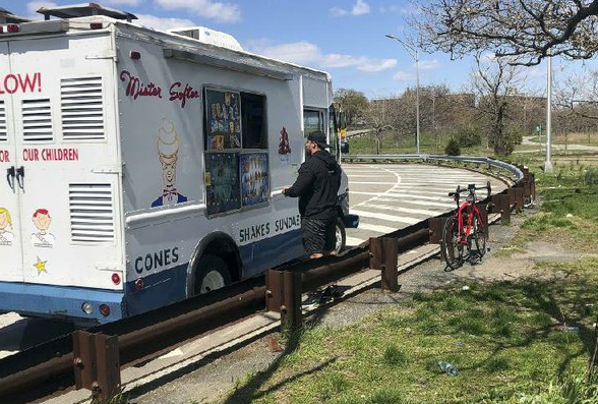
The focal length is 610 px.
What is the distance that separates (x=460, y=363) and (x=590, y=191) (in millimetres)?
16586

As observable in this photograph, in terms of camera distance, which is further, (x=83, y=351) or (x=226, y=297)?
(x=226, y=297)

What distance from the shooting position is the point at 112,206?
5.68m

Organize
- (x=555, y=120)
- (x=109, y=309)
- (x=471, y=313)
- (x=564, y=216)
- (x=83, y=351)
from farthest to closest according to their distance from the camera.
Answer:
(x=555, y=120) > (x=564, y=216) > (x=471, y=313) > (x=109, y=309) > (x=83, y=351)

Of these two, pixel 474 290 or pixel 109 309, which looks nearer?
pixel 109 309

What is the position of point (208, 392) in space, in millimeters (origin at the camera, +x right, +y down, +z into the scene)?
(-732, 1555, 5015)

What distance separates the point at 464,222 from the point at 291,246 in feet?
9.79

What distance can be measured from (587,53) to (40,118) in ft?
21.3

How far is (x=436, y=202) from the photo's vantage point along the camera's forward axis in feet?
64.8

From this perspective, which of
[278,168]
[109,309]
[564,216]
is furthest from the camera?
[564,216]

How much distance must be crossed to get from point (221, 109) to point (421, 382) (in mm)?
3917

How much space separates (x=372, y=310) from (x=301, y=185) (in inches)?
68.1

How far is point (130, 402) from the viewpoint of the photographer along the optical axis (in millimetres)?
4879

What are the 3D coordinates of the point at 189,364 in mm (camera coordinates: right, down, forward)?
(-1005, 1503, 5678)

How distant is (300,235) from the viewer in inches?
371

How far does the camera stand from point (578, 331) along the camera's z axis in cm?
606

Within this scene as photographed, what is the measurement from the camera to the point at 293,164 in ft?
29.8

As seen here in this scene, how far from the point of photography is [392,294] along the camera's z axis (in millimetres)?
8027

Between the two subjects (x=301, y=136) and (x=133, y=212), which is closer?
(x=133, y=212)

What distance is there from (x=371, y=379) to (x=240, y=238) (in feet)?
10.2

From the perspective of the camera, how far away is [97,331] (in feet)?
16.0

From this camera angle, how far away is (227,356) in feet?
19.3

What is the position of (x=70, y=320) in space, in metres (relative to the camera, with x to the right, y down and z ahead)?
(-2.19, 1.13, 5.99)
